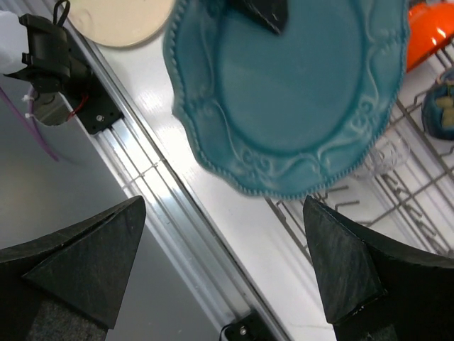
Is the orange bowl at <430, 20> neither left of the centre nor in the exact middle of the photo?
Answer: yes
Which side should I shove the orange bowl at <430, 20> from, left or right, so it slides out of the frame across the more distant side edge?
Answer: right
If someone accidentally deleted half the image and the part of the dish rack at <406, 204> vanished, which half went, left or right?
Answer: right
